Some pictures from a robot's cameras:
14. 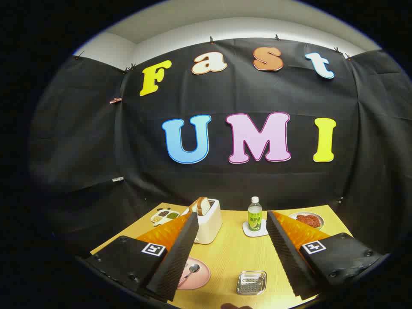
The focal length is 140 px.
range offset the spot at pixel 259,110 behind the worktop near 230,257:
12.0 inches
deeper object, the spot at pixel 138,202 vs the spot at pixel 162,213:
the spot at pixel 138,202
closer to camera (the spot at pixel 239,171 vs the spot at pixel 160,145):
the spot at pixel 239,171
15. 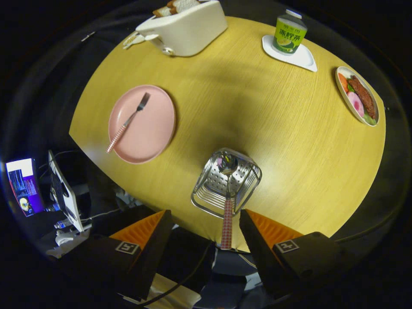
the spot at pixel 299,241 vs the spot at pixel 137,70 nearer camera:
the spot at pixel 299,241
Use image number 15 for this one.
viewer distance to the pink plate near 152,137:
11.7 inches
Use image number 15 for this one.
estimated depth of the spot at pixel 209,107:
10.7 inches
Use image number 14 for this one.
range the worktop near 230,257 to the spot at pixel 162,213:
21.0 inches
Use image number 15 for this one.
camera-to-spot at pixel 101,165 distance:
14.4 inches
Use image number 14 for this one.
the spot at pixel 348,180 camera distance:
21.6 inches
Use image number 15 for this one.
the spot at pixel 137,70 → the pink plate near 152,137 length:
10.0 inches
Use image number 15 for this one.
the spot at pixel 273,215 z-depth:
10.2 inches
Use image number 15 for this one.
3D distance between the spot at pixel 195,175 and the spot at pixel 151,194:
5.5 inches
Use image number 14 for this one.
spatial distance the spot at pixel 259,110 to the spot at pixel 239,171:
15.9 inches
